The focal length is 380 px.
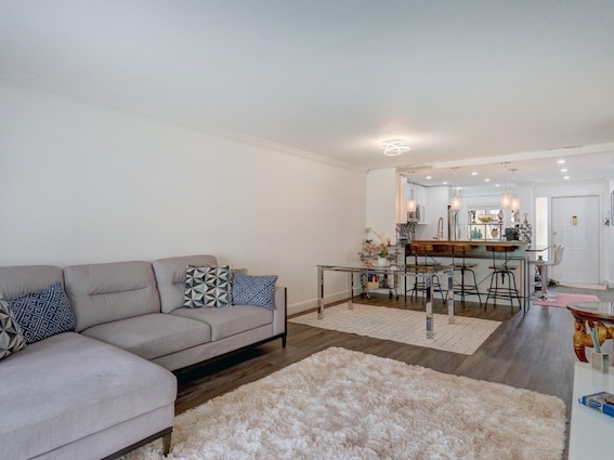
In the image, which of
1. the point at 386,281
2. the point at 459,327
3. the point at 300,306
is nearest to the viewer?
the point at 459,327

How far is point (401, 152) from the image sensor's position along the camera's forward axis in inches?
217

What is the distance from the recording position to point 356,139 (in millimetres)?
5039

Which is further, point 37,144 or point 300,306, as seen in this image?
point 300,306

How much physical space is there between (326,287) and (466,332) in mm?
2462

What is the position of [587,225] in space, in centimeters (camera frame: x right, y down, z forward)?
(658, -10, 904)

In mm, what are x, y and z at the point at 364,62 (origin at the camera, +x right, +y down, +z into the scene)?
(410, -1205, 2727)

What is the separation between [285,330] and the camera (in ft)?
13.0

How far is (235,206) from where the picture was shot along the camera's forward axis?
4.77m

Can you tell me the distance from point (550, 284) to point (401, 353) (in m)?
6.81

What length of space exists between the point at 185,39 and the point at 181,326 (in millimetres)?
2089

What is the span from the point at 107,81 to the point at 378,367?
11.0 ft

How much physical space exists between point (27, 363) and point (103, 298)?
3.60 feet

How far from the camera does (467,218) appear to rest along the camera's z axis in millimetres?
10940

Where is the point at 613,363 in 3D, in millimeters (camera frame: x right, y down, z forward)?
(2477, 1078, 3118)

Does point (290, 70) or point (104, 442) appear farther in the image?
point (290, 70)

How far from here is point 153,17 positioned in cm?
213

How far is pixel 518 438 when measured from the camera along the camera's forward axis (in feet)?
7.30

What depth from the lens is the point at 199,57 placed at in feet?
8.69

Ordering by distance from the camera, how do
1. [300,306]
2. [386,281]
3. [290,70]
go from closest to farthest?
1. [290,70]
2. [300,306]
3. [386,281]

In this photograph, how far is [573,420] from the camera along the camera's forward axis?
5.70 ft

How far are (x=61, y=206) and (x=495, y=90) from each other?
387 centimetres
